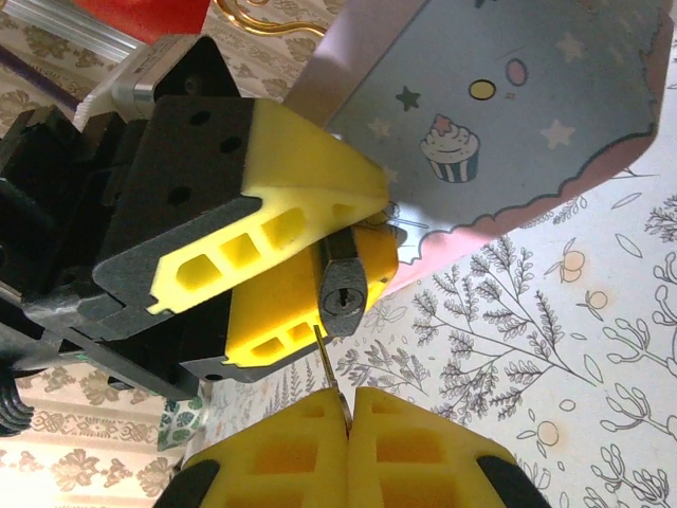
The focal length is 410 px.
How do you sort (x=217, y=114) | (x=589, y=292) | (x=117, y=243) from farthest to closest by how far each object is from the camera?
(x=589, y=292), (x=217, y=114), (x=117, y=243)

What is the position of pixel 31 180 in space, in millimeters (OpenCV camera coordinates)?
(-74, -17, 97)

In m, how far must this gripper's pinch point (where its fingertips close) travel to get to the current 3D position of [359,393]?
0.009

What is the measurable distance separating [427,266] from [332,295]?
4.4 centimetres

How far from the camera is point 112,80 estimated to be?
0.150 m

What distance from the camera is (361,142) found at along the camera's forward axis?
4.57 inches

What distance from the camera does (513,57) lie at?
0.292 ft

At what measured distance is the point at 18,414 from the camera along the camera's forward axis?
129 mm

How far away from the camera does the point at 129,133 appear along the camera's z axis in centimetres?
12.5

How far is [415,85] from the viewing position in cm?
9.9

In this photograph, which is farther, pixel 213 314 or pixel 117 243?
pixel 213 314

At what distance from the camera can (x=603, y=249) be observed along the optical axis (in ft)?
0.529

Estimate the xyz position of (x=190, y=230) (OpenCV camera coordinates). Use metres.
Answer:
(-0.032, -0.005, 0.088)

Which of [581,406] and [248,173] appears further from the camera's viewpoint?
[581,406]

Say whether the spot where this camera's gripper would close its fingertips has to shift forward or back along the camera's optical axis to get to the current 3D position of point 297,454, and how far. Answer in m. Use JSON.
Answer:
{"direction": "back", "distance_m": 0.021}

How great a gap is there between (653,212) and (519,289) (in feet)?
0.201

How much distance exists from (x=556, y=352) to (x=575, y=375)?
0.012 meters

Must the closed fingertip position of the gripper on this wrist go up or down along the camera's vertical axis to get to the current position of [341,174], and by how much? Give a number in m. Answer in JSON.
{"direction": "up", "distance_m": 0.056}

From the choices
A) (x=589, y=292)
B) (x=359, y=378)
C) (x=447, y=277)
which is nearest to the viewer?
(x=589, y=292)

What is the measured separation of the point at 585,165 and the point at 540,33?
31 mm

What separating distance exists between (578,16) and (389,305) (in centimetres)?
21.7

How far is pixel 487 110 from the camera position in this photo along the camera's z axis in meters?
0.096

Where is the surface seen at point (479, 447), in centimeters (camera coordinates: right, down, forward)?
(2.2, 3.1, 6.5)

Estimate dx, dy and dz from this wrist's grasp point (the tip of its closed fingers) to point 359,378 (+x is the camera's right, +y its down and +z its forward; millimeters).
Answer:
(11, 52, 196)

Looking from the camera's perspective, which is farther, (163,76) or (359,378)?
(359,378)

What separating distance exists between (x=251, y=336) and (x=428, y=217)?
6.4cm

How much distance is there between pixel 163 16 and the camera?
0.727 feet
